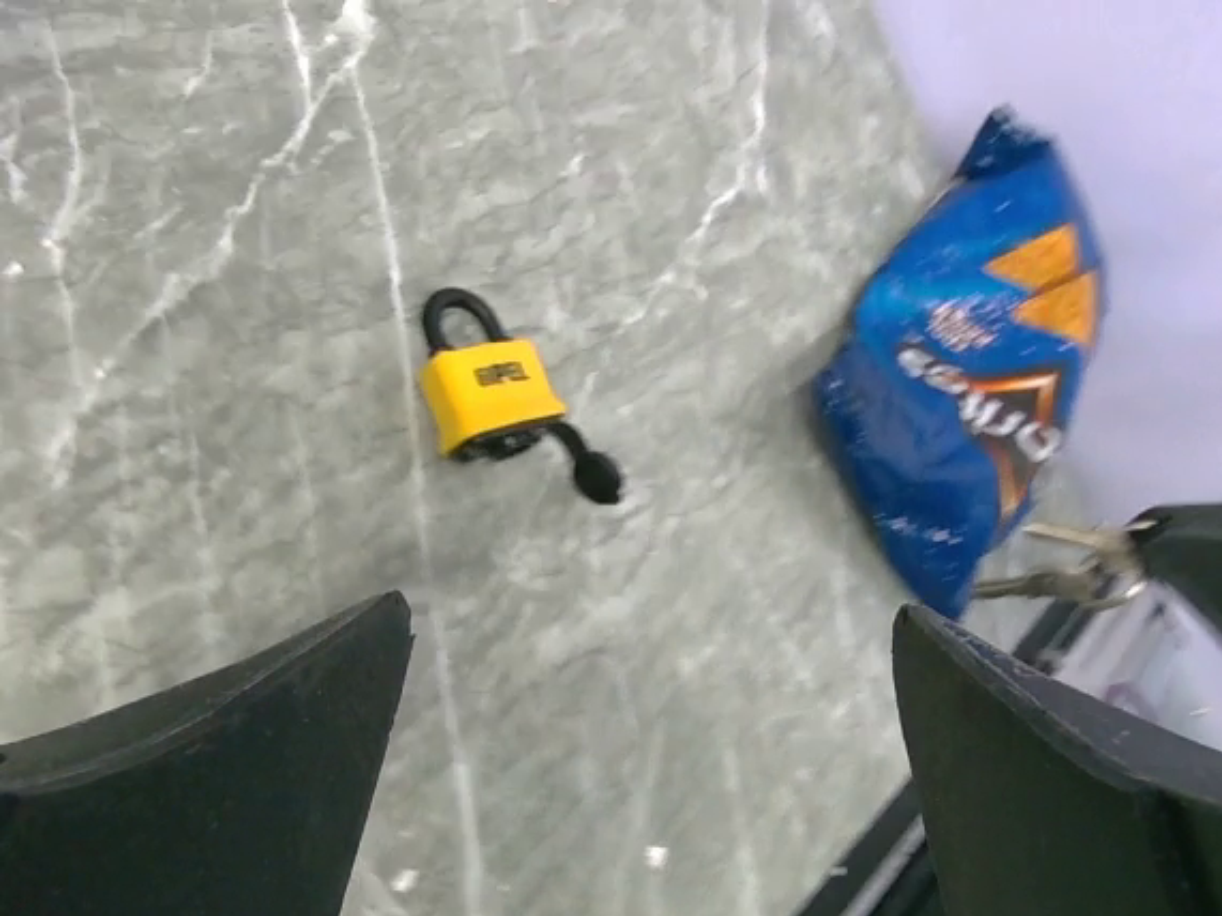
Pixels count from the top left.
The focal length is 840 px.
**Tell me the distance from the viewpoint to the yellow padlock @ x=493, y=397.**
About 31.1 centimeters from the camera.

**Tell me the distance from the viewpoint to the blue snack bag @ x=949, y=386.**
About 47.3 centimeters from the camera.

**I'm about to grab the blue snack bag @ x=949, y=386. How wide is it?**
It measures about 13.9 centimeters.

